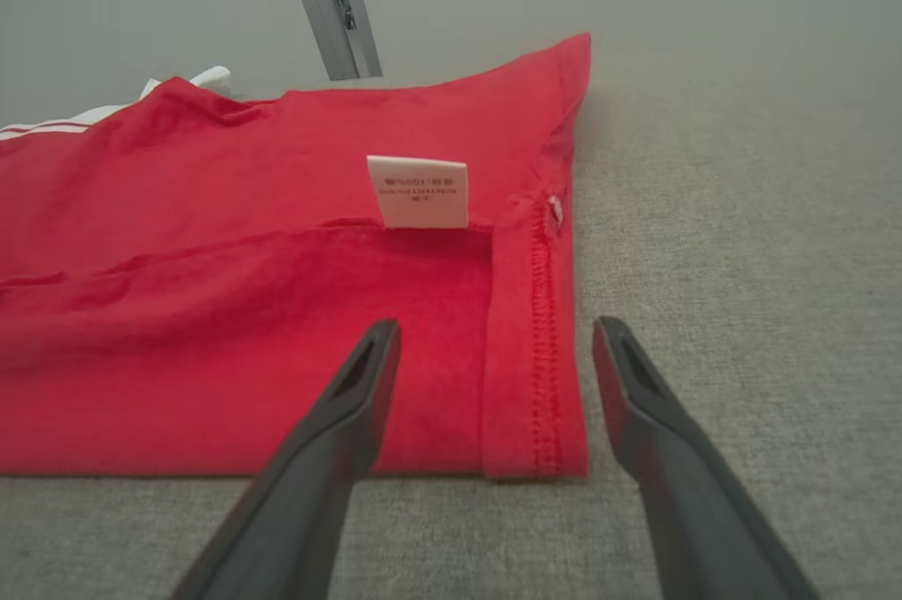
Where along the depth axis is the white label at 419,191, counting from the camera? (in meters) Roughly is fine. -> 0.13
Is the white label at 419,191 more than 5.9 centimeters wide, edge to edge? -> No.
